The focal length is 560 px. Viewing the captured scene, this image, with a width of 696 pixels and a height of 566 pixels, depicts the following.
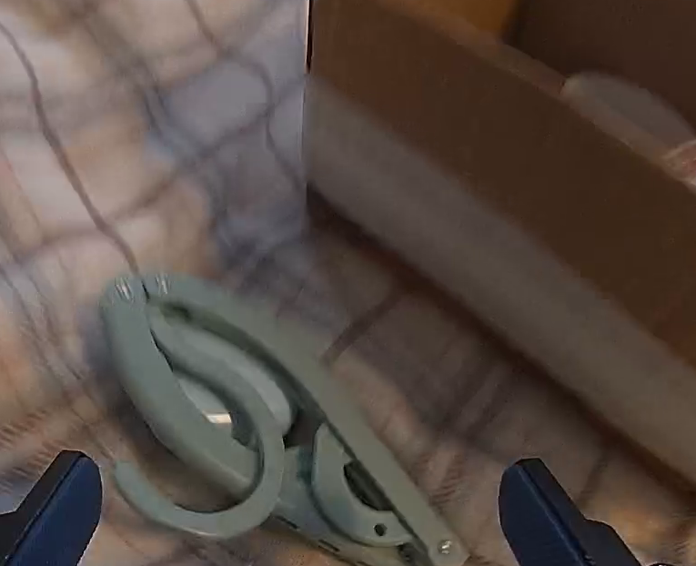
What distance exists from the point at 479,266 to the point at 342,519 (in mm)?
85

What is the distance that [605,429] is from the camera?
0.178 meters

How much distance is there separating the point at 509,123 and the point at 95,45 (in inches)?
6.98

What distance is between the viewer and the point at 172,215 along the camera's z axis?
0.196 metres

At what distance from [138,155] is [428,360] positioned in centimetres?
13.3

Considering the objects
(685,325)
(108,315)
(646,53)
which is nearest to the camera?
(685,325)

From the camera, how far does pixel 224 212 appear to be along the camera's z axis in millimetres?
206

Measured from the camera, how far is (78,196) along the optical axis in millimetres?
180

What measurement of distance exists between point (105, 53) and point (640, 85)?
26.6cm

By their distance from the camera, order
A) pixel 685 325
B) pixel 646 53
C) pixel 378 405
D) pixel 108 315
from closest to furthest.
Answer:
1. pixel 685 325
2. pixel 108 315
3. pixel 378 405
4. pixel 646 53

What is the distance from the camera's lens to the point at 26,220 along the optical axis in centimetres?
15.8

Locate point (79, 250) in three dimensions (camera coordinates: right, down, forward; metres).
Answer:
(-0.087, -0.011, 0.169)

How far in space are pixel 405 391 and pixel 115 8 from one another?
20.2 centimetres

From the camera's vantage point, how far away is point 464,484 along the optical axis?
16.3 cm

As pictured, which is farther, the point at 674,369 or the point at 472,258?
the point at 472,258

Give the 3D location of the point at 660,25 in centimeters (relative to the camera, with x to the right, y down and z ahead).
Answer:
(16.2, -13.1, 23.3)

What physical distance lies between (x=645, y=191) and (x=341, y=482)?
113 mm

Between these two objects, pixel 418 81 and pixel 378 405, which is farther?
pixel 378 405

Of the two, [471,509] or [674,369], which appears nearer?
[674,369]

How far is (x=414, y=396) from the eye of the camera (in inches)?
7.10

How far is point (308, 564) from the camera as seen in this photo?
14.8 centimetres

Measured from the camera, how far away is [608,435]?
0.179 meters

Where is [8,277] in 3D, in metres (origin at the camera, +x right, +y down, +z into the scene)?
(-0.100, -0.003, 0.145)
